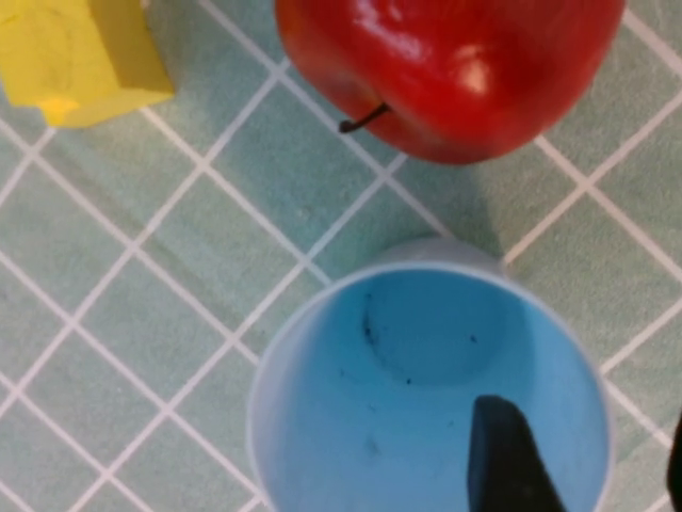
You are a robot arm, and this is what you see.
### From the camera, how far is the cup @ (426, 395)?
23.5 centimetres

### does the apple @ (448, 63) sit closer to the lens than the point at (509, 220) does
Yes

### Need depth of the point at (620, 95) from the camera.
21.4 centimetres

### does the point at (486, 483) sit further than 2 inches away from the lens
Yes

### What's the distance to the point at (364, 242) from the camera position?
23.7 centimetres

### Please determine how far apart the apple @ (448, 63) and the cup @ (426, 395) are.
12.9 centimetres

